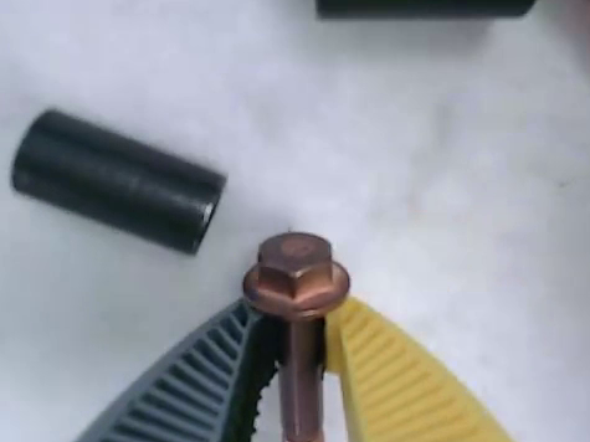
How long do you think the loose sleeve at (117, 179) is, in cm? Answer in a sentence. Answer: My estimate is 3.5 cm.
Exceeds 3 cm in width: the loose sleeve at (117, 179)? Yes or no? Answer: no
